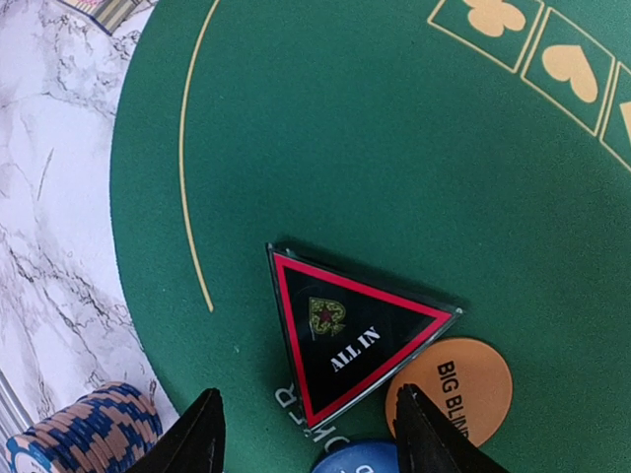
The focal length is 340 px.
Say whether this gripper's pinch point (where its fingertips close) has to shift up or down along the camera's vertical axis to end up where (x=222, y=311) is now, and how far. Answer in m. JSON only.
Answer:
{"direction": "up", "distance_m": 0.023}

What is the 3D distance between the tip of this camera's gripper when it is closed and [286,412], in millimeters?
27

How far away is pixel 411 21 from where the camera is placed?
11.8cm

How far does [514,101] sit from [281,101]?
0.09 m

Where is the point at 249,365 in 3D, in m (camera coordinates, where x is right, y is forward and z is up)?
(-0.021, 0.118, -0.048)

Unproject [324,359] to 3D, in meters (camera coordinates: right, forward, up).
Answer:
(0.006, 0.105, -0.041)

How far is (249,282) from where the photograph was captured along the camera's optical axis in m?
0.12

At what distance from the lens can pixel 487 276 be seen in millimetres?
109

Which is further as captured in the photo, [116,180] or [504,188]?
[116,180]

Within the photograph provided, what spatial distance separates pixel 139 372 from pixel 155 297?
37 millimetres

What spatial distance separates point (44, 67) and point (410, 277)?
23.2 centimetres

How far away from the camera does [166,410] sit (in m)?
0.12

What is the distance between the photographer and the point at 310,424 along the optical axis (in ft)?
0.35

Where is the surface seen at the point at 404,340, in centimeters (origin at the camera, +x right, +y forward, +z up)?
(3.1, 10.2, -3.4)

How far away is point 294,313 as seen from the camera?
108mm

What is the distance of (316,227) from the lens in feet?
0.39

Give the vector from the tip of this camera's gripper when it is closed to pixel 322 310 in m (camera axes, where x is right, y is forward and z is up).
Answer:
(0.004, 0.013, 0.027)

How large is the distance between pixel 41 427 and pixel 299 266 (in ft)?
0.36

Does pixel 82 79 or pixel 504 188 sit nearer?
pixel 504 188

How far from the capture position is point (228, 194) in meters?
0.12

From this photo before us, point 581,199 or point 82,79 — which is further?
point 82,79

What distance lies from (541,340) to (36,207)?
0.24 meters

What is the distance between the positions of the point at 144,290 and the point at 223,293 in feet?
0.12

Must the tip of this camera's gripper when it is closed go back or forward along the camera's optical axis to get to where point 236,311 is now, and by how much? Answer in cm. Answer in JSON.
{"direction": "forward", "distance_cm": 2.6}

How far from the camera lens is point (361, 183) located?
0.383 feet
